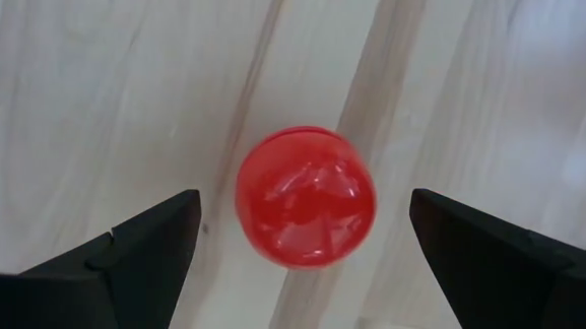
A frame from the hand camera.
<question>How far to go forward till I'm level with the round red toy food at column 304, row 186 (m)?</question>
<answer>approx. 0.006 metres</answer>
